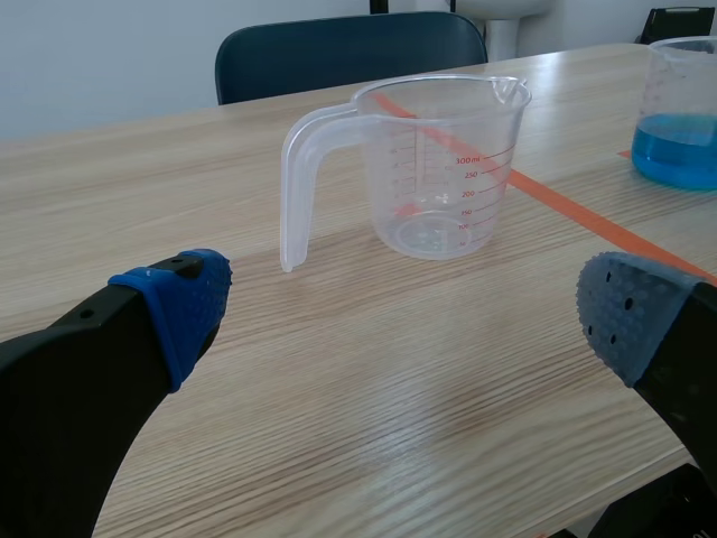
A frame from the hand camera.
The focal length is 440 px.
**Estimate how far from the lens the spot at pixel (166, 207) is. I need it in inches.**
I'd estimate 13.5 inches.

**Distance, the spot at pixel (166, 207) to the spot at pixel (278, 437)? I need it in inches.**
Estimated: 9.5 inches.

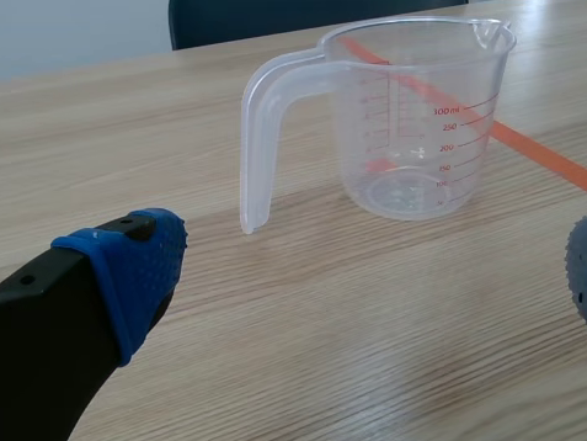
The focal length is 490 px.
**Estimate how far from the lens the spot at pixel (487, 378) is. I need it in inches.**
I'd estimate 6.6 inches.

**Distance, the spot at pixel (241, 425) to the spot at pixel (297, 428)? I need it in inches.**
Estimated: 0.8 inches.

